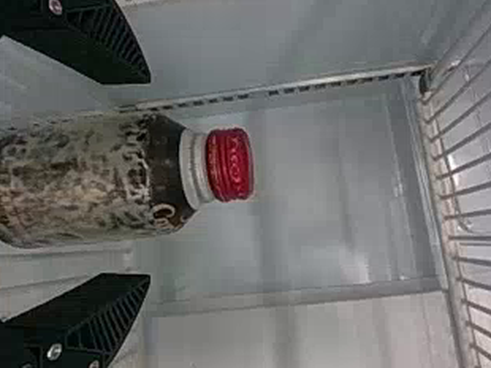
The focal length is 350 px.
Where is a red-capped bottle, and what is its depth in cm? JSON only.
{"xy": [102, 178], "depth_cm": 15.5}
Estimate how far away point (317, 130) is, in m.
0.327
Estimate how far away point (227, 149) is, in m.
0.168
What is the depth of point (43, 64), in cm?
22.5
